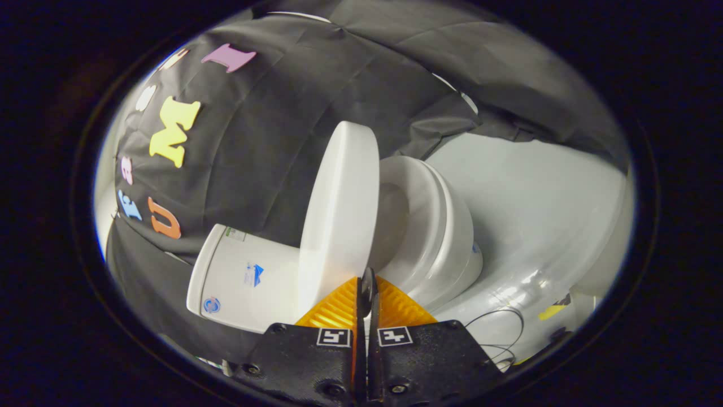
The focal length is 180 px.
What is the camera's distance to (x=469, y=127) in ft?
2.463

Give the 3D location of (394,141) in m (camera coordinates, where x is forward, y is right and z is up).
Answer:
(0.943, 0.154, 0.410)

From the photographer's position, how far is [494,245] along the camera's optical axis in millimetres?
453

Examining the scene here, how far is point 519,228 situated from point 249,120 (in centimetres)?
117.0

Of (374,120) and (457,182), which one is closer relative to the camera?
(457,182)

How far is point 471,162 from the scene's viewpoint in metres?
0.693

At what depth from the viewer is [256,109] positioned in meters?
0.604

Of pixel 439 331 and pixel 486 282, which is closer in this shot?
pixel 439 331

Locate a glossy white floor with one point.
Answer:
(536, 215)

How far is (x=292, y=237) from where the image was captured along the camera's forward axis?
3.707 feet

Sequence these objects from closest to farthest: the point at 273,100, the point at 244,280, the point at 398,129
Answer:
the point at 244,280 < the point at 273,100 < the point at 398,129

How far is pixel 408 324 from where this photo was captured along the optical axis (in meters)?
0.076

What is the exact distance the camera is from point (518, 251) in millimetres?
371

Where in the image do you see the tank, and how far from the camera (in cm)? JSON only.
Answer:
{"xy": [248, 277], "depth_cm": 37.8}

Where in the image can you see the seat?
[429, 220]

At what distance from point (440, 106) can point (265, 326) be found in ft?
3.997

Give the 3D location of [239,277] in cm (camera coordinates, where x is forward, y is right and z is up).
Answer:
(35.7, -33.6, -21.6)

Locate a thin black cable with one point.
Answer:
(522, 321)

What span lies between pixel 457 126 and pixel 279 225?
122.2 centimetres

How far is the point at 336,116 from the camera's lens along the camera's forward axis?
30.57 inches

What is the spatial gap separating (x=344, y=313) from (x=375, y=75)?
950mm
